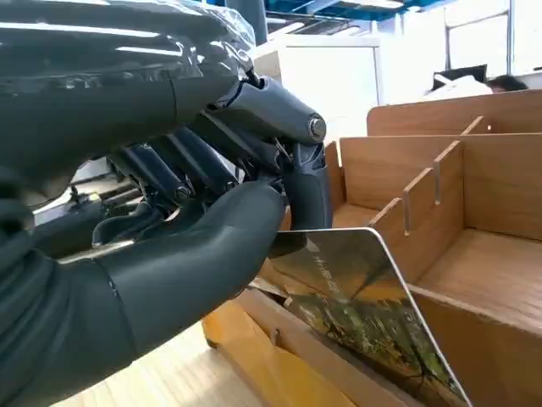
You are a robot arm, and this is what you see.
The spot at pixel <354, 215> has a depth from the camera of 247 millimeters.
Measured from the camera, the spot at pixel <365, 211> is 245 millimeters away.
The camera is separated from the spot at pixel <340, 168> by 260 millimeters.
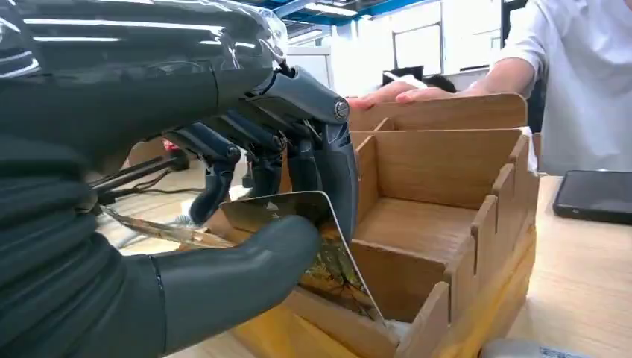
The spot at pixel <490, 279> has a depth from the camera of 145 millimeters.
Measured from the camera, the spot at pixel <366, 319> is 114 millimeters away.
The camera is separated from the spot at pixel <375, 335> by 109 millimeters.
